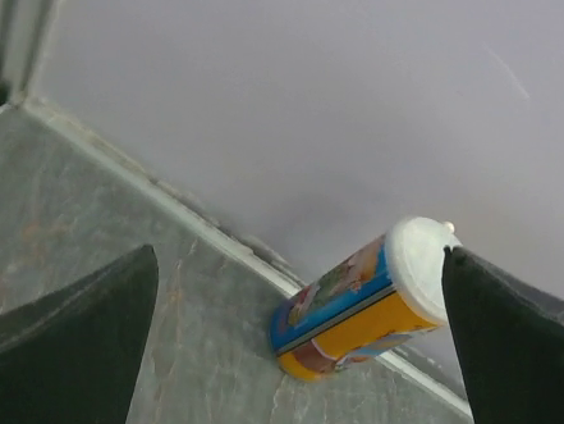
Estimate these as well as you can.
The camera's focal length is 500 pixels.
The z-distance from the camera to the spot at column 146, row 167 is 44.6 centimeters.
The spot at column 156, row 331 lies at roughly 33.0 centimeters from the camera.
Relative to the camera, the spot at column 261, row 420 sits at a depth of 33.8 centimeters.
